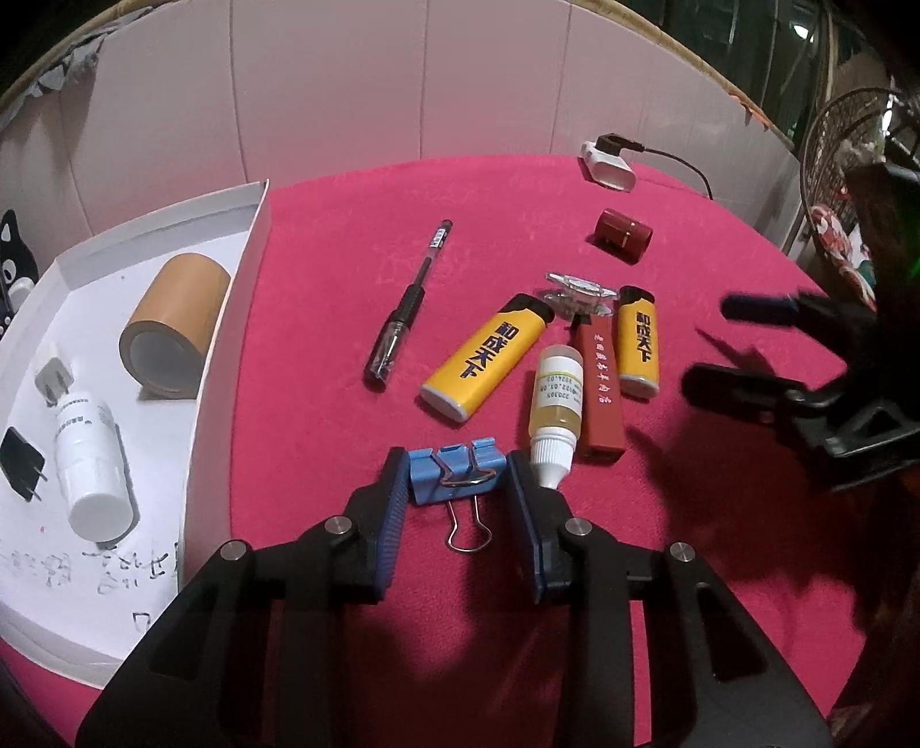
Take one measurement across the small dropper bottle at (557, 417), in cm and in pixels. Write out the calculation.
True size ≈ 2.0 cm
Opposite edges: (529, 414), (582, 420)
Size in the image = √((582 − 529)² + (420 − 414)²) = 53 px
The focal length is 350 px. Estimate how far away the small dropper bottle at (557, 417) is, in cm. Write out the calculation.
Depth = focal length × true size ÷ size in the image = 350 × 2.0 ÷ 53 = 13.2 cm
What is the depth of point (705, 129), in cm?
47.1
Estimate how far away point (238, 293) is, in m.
0.14
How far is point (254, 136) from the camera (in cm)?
24.7
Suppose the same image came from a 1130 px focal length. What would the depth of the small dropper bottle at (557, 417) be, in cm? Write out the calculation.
Depth = focal length × true size ÷ size in the image = 1130 × 2.0 ÷ 53 = 42.6 cm
